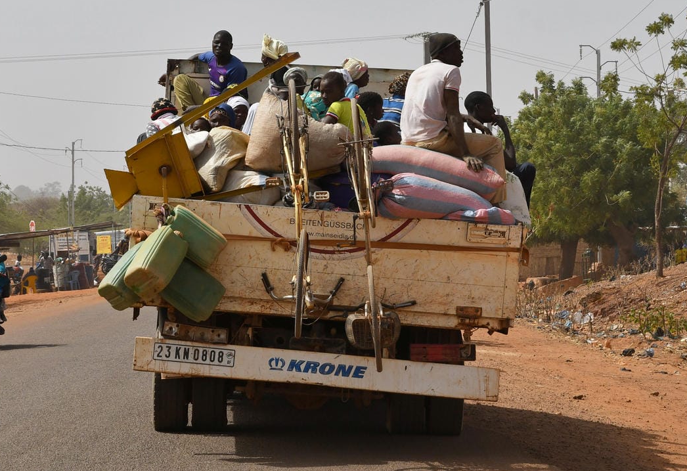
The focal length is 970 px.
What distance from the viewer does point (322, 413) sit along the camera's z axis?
785cm

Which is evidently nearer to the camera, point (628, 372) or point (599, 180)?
point (628, 372)

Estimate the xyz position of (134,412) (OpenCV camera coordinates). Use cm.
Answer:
(-157, 133, 732)

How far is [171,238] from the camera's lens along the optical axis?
5.28m

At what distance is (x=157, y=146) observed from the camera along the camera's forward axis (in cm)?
598

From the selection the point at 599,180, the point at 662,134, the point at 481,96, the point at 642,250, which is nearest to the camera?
the point at 481,96

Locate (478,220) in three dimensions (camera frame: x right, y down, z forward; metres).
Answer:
(0.80, -0.09, 5.75)

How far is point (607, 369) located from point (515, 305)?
6.35 metres

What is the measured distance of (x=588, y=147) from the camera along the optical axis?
31280 millimetres

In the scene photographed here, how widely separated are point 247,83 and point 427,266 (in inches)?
63.8

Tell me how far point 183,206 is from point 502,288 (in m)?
1.94

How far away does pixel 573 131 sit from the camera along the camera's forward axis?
1237 inches

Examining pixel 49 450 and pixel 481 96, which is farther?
pixel 481 96

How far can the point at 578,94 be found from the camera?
3235 centimetres

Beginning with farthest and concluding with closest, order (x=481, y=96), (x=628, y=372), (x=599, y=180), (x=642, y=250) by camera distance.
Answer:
(x=642, y=250) → (x=599, y=180) → (x=628, y=372) → (x=481, y=96)

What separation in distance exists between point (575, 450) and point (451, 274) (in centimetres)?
161

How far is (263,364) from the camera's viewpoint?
5650 mm

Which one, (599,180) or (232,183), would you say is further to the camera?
(599,180)

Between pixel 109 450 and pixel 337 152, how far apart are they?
2.30 m

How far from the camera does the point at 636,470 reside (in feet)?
19.2

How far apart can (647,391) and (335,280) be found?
5364mm

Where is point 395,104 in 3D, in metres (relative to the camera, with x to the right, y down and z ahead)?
(0.46, -1.16, 8.49)

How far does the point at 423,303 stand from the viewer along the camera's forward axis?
5.76 meters
